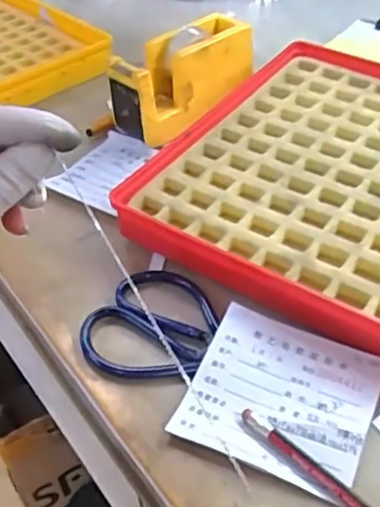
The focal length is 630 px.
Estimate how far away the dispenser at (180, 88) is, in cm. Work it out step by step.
Endpoints: (112, 116), (253, 43)
Actual span ≈ 13.8 cm
Span in pixels = √((253 − 112)² + (116 − 43)²) = 159 px
Distance = focal length × actual span ÷ span in pixels = 630 × 13.8 ÷ 159 = 54.7 cm
